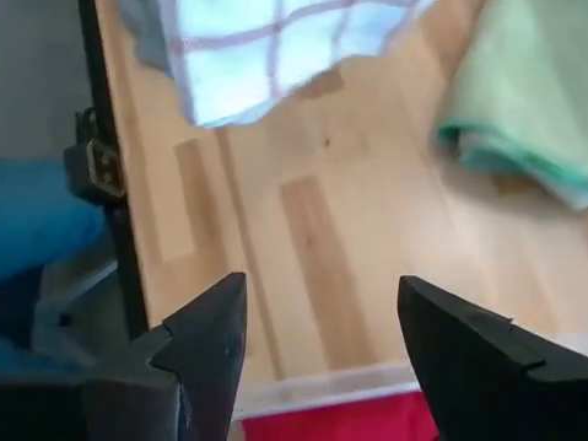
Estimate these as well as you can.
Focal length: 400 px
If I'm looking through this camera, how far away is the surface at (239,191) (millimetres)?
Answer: about 368 mm
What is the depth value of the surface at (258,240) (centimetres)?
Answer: about 35 cm
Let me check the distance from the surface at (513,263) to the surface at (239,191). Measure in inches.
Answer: about 9 in
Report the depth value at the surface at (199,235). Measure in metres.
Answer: about 0.36 m
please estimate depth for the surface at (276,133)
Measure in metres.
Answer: about 0.38 m
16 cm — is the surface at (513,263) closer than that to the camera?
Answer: no
